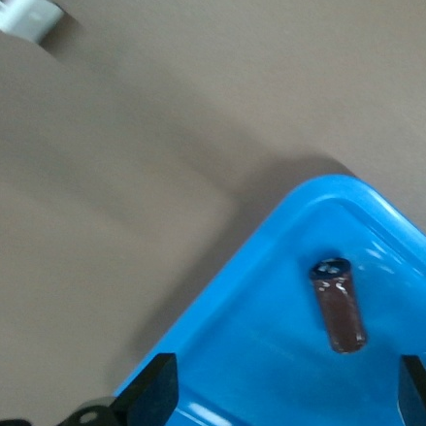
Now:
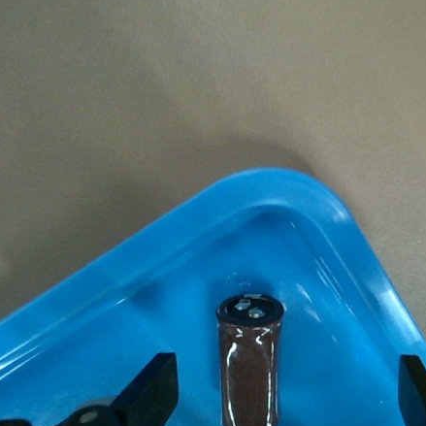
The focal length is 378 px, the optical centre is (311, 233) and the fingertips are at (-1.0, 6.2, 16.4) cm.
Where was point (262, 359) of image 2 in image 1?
[345, 298]
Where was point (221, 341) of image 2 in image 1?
[316, 292]
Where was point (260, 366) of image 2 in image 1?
[345, 302]
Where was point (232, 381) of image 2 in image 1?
[328, 316]
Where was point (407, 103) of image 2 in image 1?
[397, 103]
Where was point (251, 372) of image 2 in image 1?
[340, 307]
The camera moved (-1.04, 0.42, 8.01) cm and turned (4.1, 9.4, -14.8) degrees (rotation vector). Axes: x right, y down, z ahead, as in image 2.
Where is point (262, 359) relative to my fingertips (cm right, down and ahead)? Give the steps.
Match in image 1: (345, 298)
Lens distortion: small
Corrected for the turn = (345, 298) rotated by (-4.1, -9.4, 14.8) degrees = (262, 325)
Disparity in y = 325 - 359 = -34 px
Pixels from centre = 325 - 233 = 92 px
Depth = (focal length · move down - pixels from centre · move ahead) / disparity = (378 · 0.42 - 92 · 8.01) / (-34) = (158.76 - 736.92) / (-34) = -578.16 / (-34) = 17.0 cm
Right of the camera = (x - centre x) · depth / focal length = (262 - 311) · 17.0 / 378 = -2.2 cm
Down from the camera = (y - centre y) · depth / focal length = (359 - 233) · 17.0 / 378 = 5.7 cm
From the fingertips = (right, down, depth) - fingertips = (-2.2, 5.7, 17.0) - (-1.0, 6.2, 16.4) = (-1.2, -0.5, 0.6) cm
Would closing now pinch that exact spot? maybe
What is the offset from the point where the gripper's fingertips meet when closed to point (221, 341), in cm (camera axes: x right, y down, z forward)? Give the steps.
Match in image 1: (316, 292)
Lens distortion: small
Corrected for the turn = (316, 292) rotated by (-4.1, -9.4, 14.8) degrees = (235, 312)
Disparity in y = 312 - 341 = -29 px
Pixels from centre = 312 - 233 = 79 px
Depth = (focal length · move down - pixels from centre · move ahead) / disparity = (378 · 0.42 - 79 · 8.01) / (-29) = (158.76 - 632.79) / (-29) = -474.03 / (-29) = 16.3 cm
Right of the camera = (x - centre x) · depth / focal length = (221 - 311) · 16.3 / 378 = -3.9 cm
Down from the camera = (y - centre y) · depth / focal length = (341 - 233) · 16.3 / 378 = 4.7 cm
From the fingertips = (right, down, depth) - fingertips = (-3.9, 4.7, 16.3) - (-1.0, 6.2, 16.4) = (-2.9, -1.5, -0.1) cm
Would closing now pinch that exact spot? maybe
